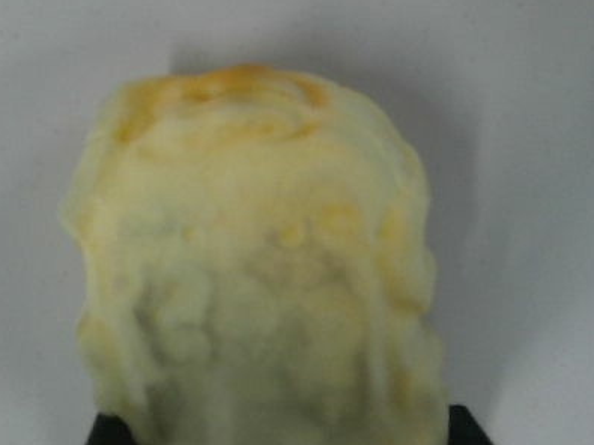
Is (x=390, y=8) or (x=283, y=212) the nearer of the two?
(x=283, y=212)

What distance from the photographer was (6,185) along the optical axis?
147mm

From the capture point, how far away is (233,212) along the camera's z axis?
118 millimetres

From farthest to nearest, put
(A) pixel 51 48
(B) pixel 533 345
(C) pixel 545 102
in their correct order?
(B) pixel 533 345 > (C) pixel 545 102 > (A) pixel 51 48

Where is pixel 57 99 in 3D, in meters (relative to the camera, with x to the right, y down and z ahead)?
(-0.051, -0.026, 0.144)

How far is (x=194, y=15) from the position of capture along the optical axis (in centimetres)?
14.3

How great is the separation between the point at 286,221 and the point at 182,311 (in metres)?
0.024

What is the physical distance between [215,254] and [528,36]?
8.9cm

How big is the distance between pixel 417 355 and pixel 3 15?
0.106 m

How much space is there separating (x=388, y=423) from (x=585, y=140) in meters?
0.083

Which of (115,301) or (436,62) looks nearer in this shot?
(115,301)

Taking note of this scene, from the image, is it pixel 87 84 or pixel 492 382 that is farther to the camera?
pixel 492 382

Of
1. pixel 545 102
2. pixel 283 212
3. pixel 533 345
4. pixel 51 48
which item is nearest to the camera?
pixel 283 212

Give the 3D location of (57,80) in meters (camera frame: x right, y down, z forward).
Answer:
(-0.050, -0.030, 0.142)

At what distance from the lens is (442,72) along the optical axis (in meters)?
0.157

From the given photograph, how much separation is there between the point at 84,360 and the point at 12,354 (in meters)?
0.041

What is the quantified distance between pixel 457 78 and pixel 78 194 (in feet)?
0.285

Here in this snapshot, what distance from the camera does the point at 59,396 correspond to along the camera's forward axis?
165 millimetres

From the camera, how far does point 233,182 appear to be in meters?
0.117

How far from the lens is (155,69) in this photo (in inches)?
5.73

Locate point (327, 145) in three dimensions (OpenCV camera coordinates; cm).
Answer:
(0.5, -1.3, 12.0)

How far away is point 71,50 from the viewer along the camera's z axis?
5.54 inches

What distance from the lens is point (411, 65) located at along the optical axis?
0.155 metres
